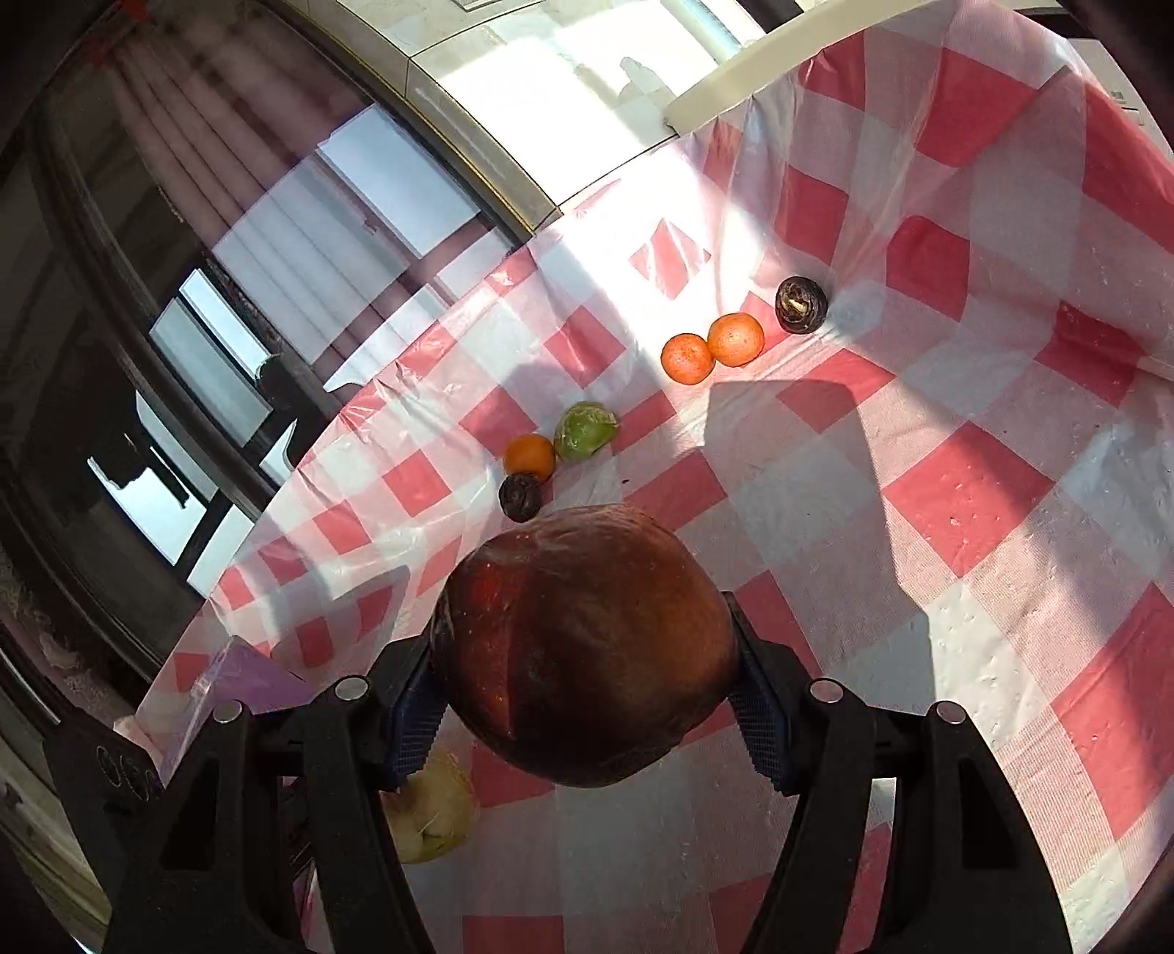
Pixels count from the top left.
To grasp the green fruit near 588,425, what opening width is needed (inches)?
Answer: roughly 2.1 in
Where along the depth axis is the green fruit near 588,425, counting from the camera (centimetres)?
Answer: roughly 34.8 cm
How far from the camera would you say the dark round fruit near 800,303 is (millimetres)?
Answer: roughly 258 mm
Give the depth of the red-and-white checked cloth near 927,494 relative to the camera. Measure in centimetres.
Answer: roughly 13.9 cm
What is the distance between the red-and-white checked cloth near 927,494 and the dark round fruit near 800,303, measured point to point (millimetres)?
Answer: roughly 173 mm
